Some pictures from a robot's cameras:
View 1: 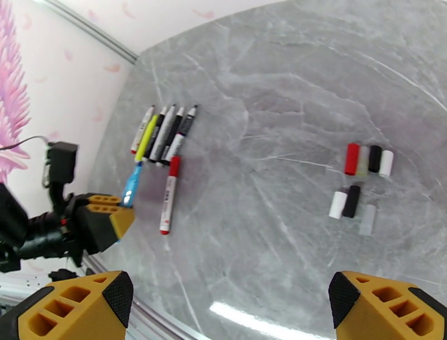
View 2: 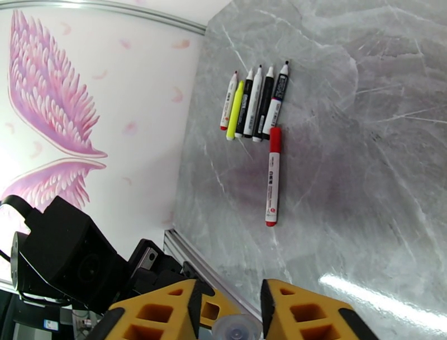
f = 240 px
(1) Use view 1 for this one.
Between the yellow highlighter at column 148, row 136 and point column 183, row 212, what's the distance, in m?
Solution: About 0.217m
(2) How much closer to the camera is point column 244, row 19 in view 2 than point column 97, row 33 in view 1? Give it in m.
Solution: 0.148m
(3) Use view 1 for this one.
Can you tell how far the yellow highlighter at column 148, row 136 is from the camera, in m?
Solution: About 0.516m
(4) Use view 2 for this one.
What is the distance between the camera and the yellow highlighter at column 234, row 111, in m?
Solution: About 0.452m
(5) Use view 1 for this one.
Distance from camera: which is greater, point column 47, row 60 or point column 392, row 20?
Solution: Point column 47, row 60
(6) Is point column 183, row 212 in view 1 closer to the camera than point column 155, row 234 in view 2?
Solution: Yes
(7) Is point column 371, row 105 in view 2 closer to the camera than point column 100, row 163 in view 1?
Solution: Yes
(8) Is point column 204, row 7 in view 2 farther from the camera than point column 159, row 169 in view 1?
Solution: Yes
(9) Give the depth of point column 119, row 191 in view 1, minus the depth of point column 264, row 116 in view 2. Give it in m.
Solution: 0.163m
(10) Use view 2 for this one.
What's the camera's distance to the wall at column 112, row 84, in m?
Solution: About 0.641m
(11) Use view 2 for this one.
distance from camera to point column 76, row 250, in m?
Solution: About 0.084m
